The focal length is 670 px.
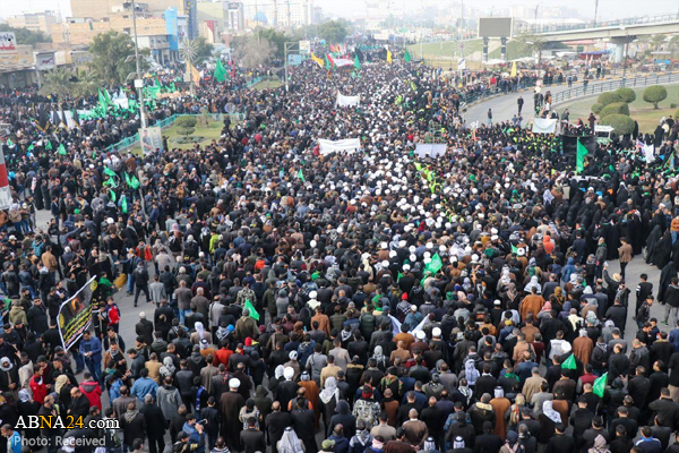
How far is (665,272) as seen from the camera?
45.4 ft

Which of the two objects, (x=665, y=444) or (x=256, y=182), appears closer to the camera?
(x=665, y=444)

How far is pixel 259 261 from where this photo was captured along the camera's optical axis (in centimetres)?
1372

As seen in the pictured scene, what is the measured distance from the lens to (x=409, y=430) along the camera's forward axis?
26.6 feet

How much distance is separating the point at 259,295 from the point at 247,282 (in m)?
0.34

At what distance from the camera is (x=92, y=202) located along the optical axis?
1916cm

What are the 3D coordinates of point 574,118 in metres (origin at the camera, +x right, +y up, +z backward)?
(14.65, 6.74, -42.06)

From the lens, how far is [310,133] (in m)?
30.3

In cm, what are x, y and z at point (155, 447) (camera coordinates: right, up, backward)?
(-254, -306, -932)

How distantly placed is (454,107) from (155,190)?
82.6 feet

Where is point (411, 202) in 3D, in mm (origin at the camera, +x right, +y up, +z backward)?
(1924, 651, -18047)

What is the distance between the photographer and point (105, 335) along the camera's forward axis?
12.8 metres

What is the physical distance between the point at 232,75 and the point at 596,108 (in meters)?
37.1

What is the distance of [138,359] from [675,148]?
24.4 meters

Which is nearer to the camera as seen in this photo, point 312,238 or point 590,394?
point 590,394

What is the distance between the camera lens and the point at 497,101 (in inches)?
1993

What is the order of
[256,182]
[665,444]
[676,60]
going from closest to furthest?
[665,444] → [256,182] → [676,60]

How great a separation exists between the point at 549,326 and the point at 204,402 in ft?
18.0

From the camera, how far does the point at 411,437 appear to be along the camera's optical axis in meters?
8.12

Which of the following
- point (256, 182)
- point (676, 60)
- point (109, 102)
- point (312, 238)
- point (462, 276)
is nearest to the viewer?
point (462, 276)

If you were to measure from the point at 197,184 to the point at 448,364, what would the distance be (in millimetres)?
13600

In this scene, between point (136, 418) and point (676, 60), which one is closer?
point (136, 418)

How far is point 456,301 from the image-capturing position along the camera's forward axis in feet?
37.4
